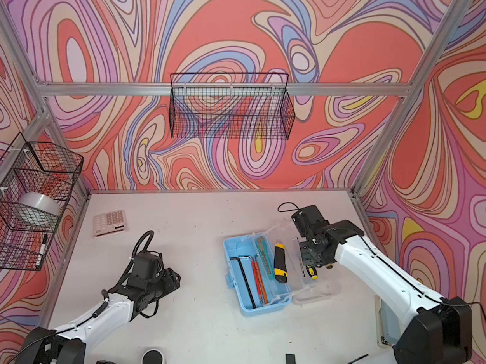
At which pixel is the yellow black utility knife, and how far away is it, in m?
(281, 275), 0.886 m
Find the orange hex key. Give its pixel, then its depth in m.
(263, 290), 0.936 m
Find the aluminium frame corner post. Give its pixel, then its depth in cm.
(385, 147), 108.9 cm
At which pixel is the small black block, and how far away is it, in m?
(291, 363), 0.795 m
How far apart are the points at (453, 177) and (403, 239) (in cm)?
27.4
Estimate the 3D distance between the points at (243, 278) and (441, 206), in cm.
61.9
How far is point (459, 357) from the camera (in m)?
0.447
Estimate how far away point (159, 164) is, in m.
1.180
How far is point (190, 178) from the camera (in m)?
1.234
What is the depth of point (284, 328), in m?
0.869
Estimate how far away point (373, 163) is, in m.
1.152
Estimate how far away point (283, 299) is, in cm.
85.3
